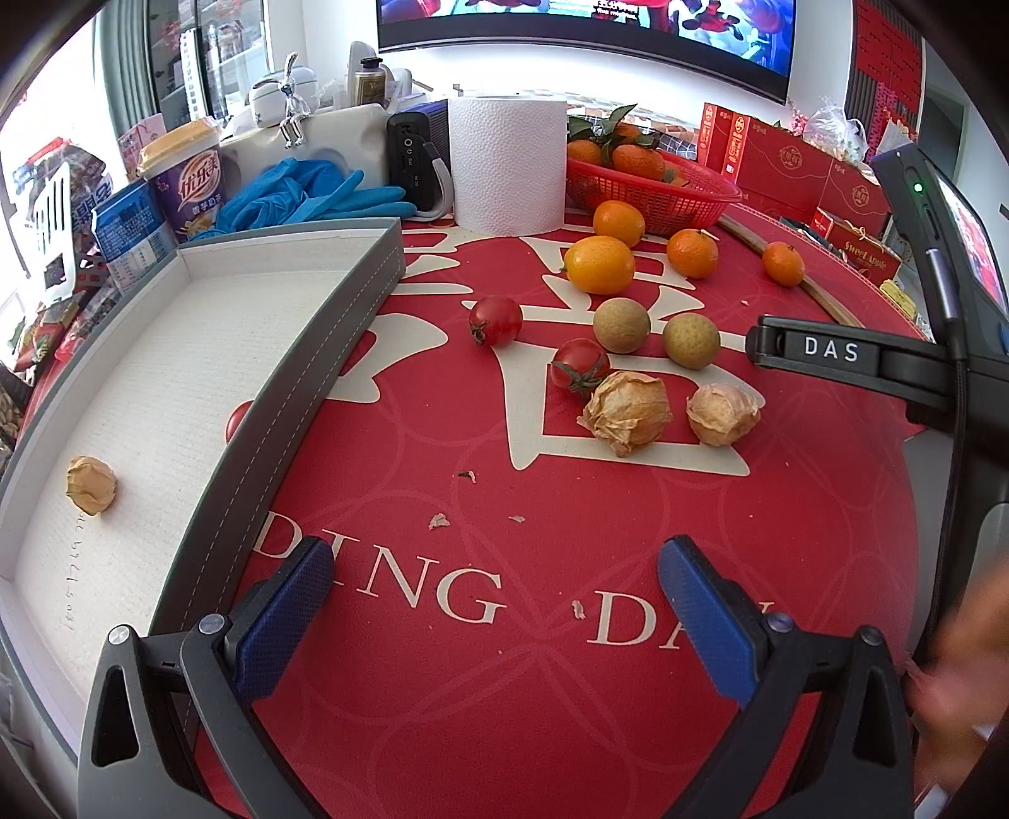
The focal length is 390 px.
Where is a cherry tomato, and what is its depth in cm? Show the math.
Location: (495, 317)
Endpoints: (470, 322), (522, 318)
Span in the image = √((522 - 470)² + (322 - 318)²) = 52 px
True span ≈ 2.3 cm
Distance = focal length × true span / span in the image = 390 × 2.3 / 52 = 17.2 cm
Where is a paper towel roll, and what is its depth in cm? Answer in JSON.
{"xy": [509, 155], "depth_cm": 19.6}
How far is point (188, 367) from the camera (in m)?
0.17
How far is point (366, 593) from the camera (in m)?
0.11
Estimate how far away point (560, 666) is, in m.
0.09
